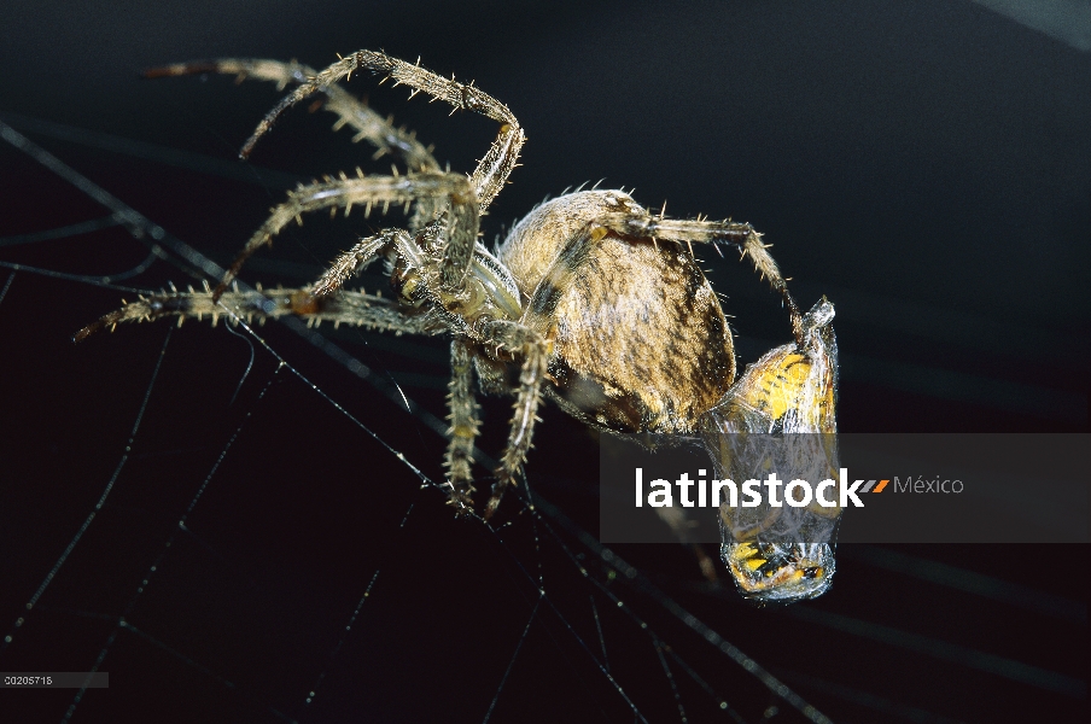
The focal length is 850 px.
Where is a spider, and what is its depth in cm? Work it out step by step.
Location: (509, 304)
Opposite edges: (147, 75), (799, 346)
Size in the image = sqrt((799 - 147)^2 + (346 - 75)^2) = 706 px
Real size ≈ 2.7 cm
Distance from the camera = focal length * real size / size in the image = 850 * 2.7 / 706 = 3.3 cm
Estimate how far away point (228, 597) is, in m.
0.044
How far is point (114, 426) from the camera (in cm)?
4.2
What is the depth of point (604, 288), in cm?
3.3
